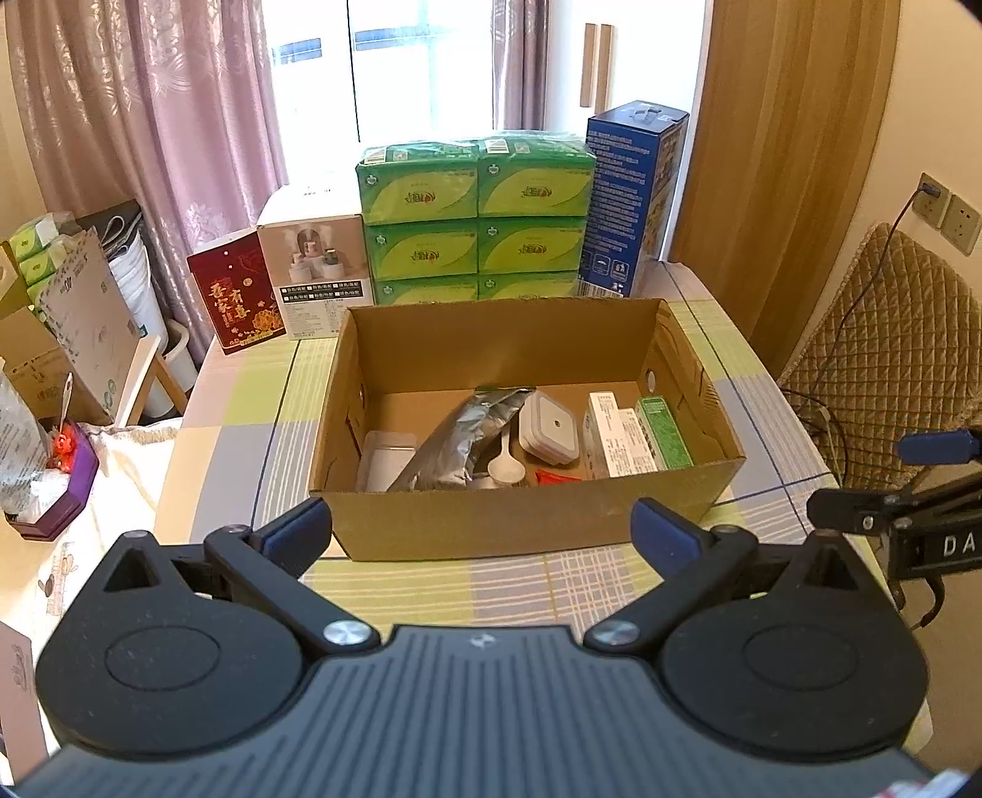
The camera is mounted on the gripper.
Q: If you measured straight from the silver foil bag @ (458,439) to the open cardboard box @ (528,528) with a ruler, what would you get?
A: roughly 3.8 in
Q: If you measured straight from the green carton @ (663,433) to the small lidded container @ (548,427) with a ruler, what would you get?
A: roughly 4.5 in
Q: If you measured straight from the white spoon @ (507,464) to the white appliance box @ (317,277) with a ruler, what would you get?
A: roughly 12.8 in
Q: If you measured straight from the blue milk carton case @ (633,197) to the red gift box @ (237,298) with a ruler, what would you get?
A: roughly 20.1 in
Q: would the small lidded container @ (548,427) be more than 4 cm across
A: yes
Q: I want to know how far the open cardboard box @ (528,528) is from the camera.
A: Its depth is about 14.0 in.
